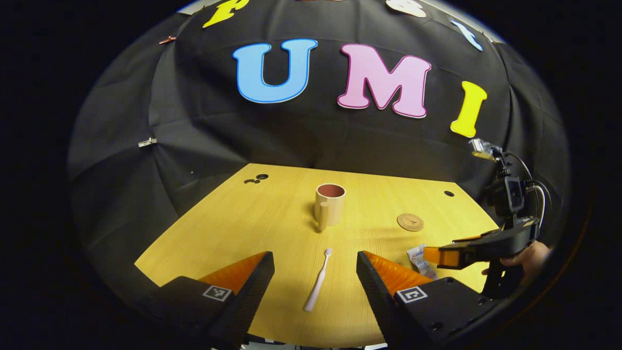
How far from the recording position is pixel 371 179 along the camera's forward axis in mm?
700

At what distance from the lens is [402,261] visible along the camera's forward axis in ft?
0.982

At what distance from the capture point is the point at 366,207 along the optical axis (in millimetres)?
513

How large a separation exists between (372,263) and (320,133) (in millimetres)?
588

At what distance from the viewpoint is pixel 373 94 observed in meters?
0.502

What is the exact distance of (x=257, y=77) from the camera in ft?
1.666

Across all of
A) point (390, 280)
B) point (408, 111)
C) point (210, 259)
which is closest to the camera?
point (390, 280)

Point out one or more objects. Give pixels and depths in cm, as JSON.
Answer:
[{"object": "beige cup", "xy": [329, 205], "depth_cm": 40.1}, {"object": "pale pink toothbrush", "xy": [320, 279], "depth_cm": 26.7}, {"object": "tube", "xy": [418, 257], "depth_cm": 25.2}, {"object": "wooden desktop", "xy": [233, 223], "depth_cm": 40.9}]

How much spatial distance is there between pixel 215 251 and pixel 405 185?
2.441ft

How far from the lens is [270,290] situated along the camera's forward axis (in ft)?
0.781

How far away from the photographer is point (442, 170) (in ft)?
2.106

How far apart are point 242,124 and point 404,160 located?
71.5 centimetres

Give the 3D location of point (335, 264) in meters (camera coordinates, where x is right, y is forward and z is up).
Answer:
(0.050, 0.307, -0.214)

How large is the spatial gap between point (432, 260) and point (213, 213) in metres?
0.572

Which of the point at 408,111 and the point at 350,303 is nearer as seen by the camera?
the point at 350,303

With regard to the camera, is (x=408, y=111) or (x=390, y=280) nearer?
(x=390, y=280)

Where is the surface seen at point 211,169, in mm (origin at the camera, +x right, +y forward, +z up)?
(-481, 713, 35)

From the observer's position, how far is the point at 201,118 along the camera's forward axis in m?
0.609
